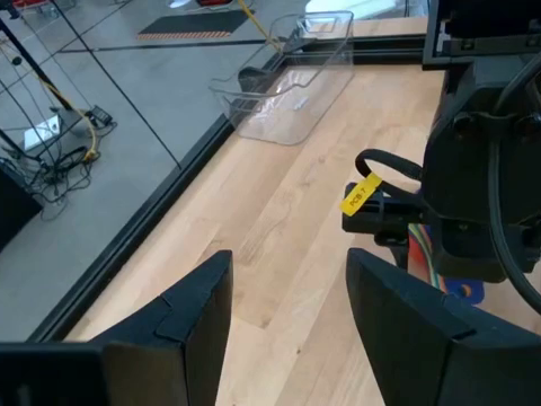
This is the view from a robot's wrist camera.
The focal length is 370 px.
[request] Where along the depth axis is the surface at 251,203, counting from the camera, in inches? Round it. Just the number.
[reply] 21
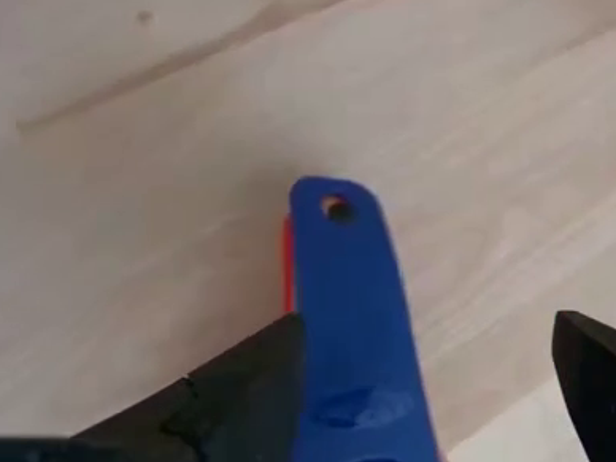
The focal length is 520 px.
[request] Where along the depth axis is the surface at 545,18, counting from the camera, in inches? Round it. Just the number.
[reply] 7
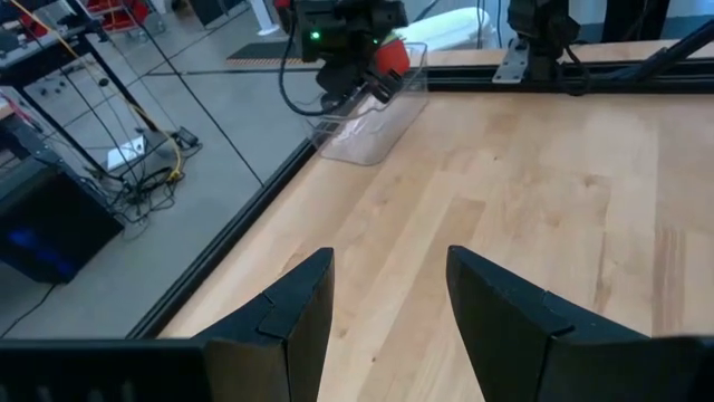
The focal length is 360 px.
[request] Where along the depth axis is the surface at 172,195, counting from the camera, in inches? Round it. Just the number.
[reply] 94
